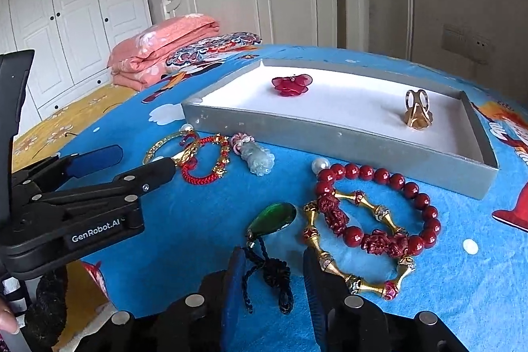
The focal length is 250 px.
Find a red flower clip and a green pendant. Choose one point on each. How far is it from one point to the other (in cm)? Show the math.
Red flower clip: at (295, 84), depth ≈ 27.1 cm
Green pendant: at (275, 216), depth ≈ 15.2 cm
Gap in the image plane ≈ 14.6 cm
Depth gap = 27.1 − 15.2 = 11.9 cm
Straight-line distance = √(gap in the image plane² + depth gap²) = √(14.6² + 11.9²) = 18.8 cm
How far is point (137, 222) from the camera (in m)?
0.113
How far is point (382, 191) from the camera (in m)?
0.164
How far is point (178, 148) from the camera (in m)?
0.232
